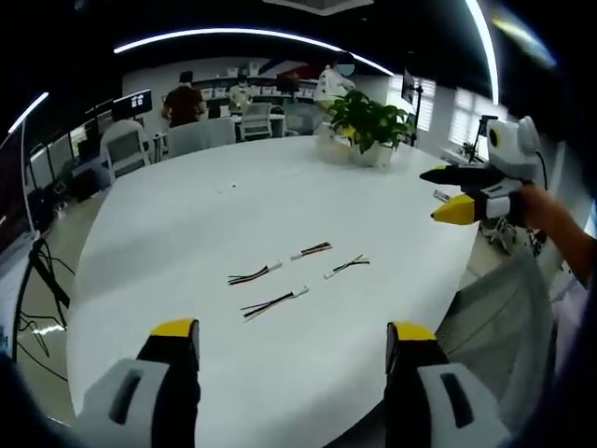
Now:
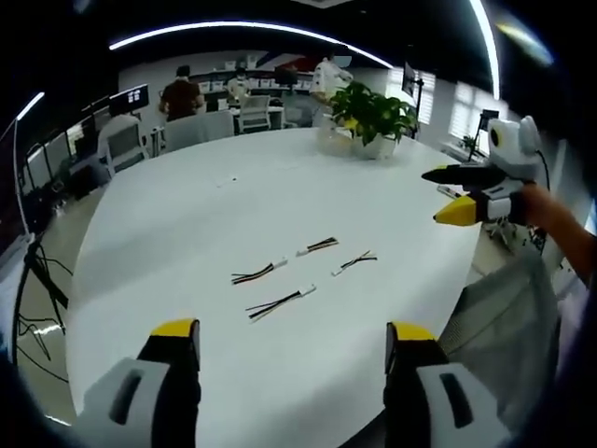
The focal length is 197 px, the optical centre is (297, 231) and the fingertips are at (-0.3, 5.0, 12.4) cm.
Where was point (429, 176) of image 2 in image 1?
[427, 177]
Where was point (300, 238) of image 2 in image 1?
[295, 242]
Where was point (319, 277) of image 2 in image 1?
[312, 280]
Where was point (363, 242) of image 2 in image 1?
[357, 246]
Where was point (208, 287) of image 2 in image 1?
[205, 288]
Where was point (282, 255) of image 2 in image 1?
[277, 258]
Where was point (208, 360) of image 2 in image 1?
[207, 360]
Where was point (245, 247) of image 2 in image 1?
[242, 251]
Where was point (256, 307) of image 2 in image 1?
[250, 307]
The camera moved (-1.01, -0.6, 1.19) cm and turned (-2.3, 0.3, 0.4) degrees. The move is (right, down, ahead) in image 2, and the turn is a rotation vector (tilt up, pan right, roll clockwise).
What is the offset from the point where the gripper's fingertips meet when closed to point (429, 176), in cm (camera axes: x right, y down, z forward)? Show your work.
Match in image 1: (427, 177)
Lens distortion: too large to triangulate
Estimated depth ≈ 22.6 cm
Right of the camera ≈ 18.8 cm
Down from the camera ≈ -7.8 cm
Offset = (right, down, depth) - fingertips = (18.8, -7.8, 22.6) - (-0.3, 5.0, 12.4) = (19.1, -12.8, 10.2) cm
Would the fingertips close on that exact spot? no
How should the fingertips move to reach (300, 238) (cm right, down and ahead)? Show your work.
Match in image 1: (295, 242)
Lens distortion: small
Without the rotation = (295, 242) rotated by (2.3, -0.3, -0.4) degrees = (294, 234)
Shift in x = 294 - 300 = -6 px, too small to triangulate
Estimated depth ≈ 35.8 cm
Right of the camera ≈ 0.7 cm
Down from the camera ≈ 1.3 cm
Offset = (right, down, depth) - fingertips = (0.7, 1.3, 35.8) - (-0.3, 5.0, 12.4) = (1.0, -3.7, 23.4) cm
Would the fingertips close on that exact spot? no
